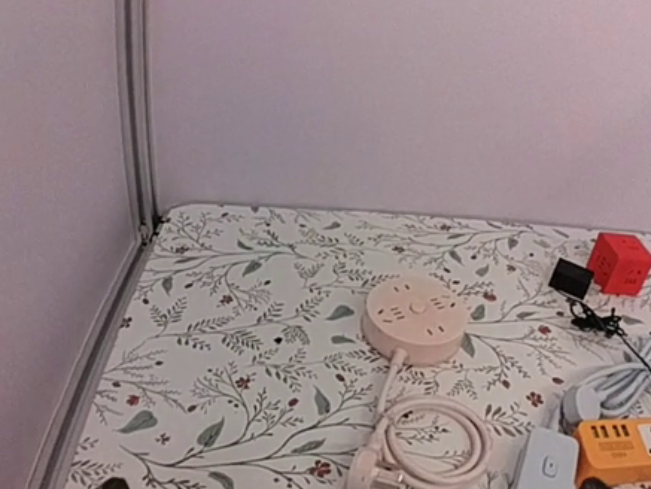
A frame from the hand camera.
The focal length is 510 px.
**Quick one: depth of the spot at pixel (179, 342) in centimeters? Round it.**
46 cm

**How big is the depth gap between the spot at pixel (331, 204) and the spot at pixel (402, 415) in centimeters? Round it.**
29 cm

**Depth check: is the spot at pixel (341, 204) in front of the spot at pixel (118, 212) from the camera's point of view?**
No

